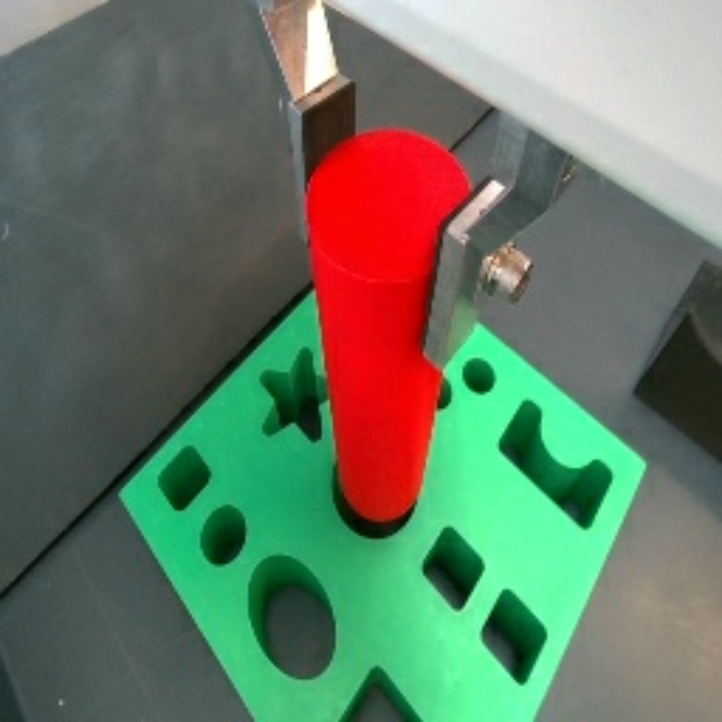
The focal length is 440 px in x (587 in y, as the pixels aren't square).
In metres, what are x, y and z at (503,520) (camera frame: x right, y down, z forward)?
(0.087, 0.068, 0.254)

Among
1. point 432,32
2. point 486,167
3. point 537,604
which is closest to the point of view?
point 432,32

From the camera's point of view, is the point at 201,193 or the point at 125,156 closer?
the point at 125,156

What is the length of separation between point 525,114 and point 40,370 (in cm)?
32.4

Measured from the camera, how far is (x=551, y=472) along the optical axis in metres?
0.28

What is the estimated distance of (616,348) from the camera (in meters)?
0.36

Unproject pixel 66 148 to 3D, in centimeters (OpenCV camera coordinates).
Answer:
(-18.9, -10.7, 28.8)

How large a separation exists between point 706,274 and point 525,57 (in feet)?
1.28

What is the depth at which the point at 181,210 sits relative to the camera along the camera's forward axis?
0.33 meters

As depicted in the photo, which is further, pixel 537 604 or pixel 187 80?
pixel 187 80

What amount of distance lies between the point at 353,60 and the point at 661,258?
1.051ft

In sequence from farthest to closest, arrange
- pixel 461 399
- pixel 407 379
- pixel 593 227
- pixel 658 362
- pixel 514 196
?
pixel 593 227 → pixel 658 362 → pixel 461 399 → pixel 407 379 → pixel 514 196

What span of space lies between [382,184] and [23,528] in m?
0.30

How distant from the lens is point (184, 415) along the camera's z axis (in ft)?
1.13

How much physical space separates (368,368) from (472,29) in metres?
0.09

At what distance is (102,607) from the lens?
0.28 m

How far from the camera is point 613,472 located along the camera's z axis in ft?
0.87

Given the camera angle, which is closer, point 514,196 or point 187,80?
point 514,196

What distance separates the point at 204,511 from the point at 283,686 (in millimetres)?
86

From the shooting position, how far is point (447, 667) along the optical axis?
0.22m

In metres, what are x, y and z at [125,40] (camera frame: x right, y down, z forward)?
(-0.157, -0.168, 0.302)

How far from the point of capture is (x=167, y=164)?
0.32 metres

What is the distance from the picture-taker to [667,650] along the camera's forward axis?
0.876ft
